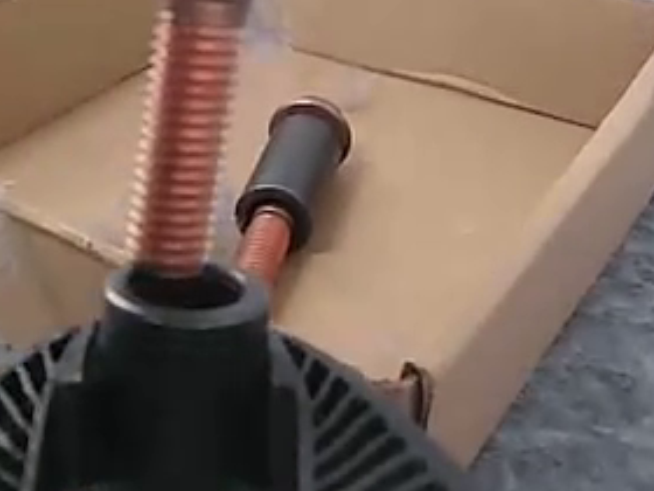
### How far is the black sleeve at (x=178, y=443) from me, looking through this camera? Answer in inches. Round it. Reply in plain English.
Estimated at 4in.

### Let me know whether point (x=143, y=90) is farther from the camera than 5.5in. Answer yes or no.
Yes

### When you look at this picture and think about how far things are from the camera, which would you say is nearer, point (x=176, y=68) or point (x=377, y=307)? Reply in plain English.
Looks like point (x=176, y=68).

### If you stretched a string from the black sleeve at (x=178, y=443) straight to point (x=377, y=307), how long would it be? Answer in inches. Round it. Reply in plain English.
Approximately 5in.

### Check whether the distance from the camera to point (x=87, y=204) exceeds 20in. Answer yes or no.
No

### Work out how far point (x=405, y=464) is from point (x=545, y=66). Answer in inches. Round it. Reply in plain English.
About 8in, straight-line.

